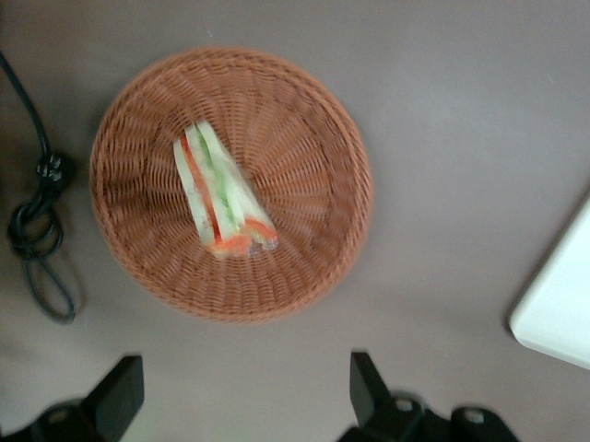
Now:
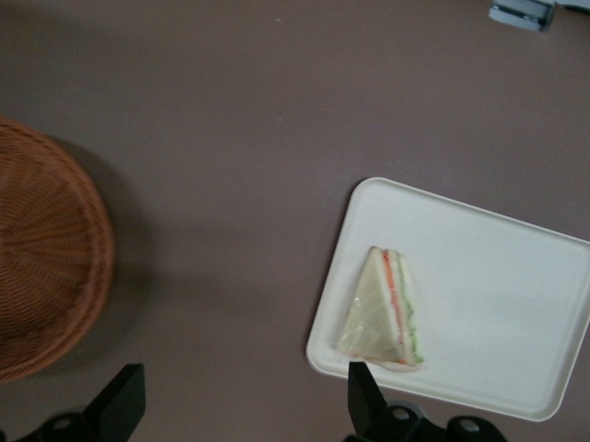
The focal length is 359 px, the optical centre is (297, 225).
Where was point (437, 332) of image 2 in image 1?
out of view
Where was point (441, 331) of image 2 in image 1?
out of view
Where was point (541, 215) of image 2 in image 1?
out of view
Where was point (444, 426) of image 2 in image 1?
on the gripper
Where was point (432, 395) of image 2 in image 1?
out of view
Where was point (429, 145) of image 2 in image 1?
out of view
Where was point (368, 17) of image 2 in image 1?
out of view
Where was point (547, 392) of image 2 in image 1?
out of view
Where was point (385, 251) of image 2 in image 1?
out of view
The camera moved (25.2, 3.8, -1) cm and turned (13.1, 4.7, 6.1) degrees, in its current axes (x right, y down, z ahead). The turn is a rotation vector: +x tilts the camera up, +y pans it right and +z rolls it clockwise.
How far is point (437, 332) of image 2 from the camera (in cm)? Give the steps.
In image 1: out of view, so can't triangulate
Depth ≈ 48.2 cm
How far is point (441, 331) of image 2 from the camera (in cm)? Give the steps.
In image 1: out of view, so can't triangulate
Depth ≈ 48.2 cm
